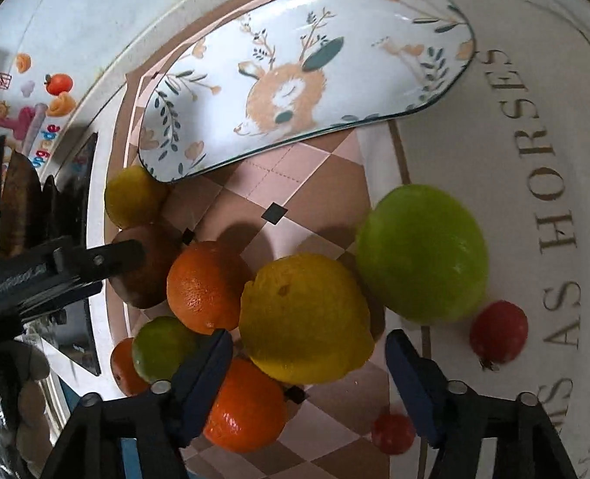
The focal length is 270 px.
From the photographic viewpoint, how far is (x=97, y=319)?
0.293m

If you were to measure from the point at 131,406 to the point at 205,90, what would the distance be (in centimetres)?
24.0

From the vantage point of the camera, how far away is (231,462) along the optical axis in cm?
17.6

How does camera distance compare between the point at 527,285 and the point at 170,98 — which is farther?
the point at 170,98

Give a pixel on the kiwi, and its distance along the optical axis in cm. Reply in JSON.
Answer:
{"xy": [145, 281], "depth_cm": 16.4}

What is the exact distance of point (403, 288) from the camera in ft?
0.304

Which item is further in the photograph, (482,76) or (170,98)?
(170,98)

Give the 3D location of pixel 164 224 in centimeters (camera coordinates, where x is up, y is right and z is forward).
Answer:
(1.6, -11.8, 22.4)

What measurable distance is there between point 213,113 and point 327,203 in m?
0.127

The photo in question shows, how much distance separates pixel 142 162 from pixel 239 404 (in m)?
0.205

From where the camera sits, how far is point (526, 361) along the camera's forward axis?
9.6 centimetres

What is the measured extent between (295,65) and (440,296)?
179 millimetres

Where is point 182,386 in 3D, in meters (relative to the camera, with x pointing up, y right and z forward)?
(-0.044, -0.035, 0.069)

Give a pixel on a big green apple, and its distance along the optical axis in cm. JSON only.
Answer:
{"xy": [423, 253], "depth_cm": 8.8}

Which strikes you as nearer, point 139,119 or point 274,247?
point 274,247

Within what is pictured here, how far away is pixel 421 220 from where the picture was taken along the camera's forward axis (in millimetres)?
91

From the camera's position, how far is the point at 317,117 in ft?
0.498

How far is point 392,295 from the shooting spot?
0.098 m

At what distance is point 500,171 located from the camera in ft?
0.375

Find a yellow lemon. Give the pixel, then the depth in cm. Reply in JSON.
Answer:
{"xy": [306, 316], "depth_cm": 9.7}
